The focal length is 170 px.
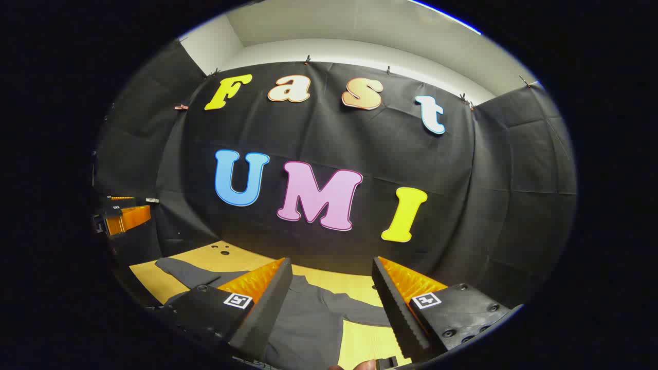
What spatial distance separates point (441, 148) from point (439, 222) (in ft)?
1.468

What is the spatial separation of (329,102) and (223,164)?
651 millimetres

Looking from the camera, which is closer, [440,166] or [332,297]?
[332,297]

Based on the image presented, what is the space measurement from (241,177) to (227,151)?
17.6cm

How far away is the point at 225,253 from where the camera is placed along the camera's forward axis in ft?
2.434

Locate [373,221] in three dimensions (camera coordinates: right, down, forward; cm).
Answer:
(20.6, 16.9, 74.3)

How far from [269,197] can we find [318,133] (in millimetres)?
417

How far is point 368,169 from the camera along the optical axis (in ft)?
2.393

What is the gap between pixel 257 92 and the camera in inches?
28.60

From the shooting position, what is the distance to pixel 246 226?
0.791 metres

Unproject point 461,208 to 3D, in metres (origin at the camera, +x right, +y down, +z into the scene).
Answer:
(0.736, 0.120, 0.700)

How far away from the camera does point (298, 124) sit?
73.7 centimetres

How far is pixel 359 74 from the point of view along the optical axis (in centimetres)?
74.6

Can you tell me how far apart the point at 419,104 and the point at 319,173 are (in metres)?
0.746

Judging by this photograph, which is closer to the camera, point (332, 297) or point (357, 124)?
point (332, 297)

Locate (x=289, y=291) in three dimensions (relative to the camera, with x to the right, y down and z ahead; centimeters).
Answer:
(-17.1, 48.8, 56.1)

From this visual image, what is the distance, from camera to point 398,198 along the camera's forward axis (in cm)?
72.5

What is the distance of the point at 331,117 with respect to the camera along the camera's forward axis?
734 mm

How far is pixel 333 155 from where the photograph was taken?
0.732 meters

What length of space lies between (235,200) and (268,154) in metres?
0.314

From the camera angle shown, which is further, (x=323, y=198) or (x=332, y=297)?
(x=323, y=198)
